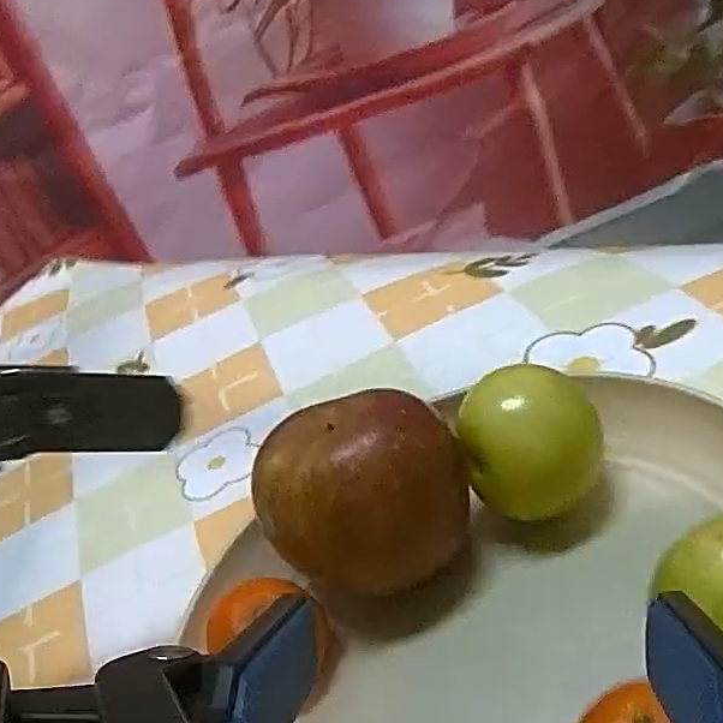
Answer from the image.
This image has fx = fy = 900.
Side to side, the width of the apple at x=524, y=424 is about 41mm.
